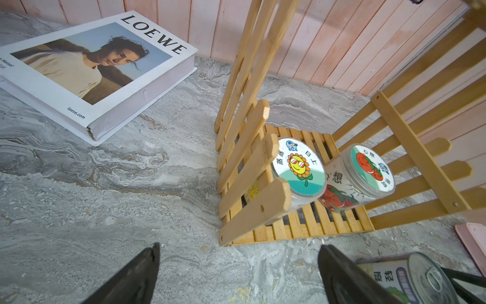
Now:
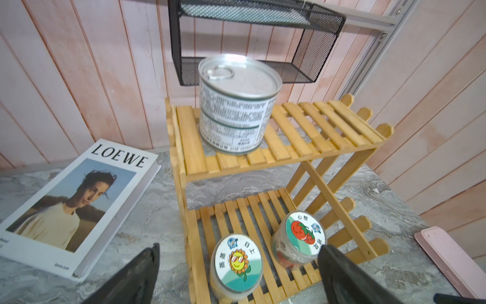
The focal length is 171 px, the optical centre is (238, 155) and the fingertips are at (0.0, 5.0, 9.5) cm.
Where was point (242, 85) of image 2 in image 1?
out of view
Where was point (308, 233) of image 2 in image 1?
[375, 170]
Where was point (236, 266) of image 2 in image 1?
[296, 169]
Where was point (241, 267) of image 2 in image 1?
[302, 171]
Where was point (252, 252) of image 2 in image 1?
[314, 163]
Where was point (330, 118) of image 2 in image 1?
out of view
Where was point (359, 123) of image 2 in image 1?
out of view
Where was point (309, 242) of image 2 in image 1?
[377, 177]
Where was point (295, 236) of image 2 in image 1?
[361, 167]
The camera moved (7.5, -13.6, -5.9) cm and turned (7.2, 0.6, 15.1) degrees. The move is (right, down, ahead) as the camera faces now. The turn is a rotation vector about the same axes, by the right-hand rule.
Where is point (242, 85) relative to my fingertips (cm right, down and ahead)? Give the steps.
Match in image 1: out of view, so can't triangulate
Depth ≈ 13.7 cm
Right of the camera ≈ 0.3 cm
Down from the camera ≈ -5.2 cm
From the fingertips = (right, down, depth) - fingertips = (0.3, -5.2, 13.7) - (0.0, 5.0, 9.5) = (0.3, -10.2, 4.2) cm
Between the fingers? no
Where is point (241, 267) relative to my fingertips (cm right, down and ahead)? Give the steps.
Match in image 1: (302, 171)
Lens distortion: small, but non-square pixels can throw off triangulation
Depth ≈ 26.1 cm
Right of the camera ≈ 0.5 cm
Down from the camera ≈ 16.0 cm
From the fingertips = (right, down, depth) - fingertips = (0.5, 16.0, 26.1) - (0.0, 5.0, 9.5) = (0.5, 11.0, 16.6) cm
Between the fingers? no
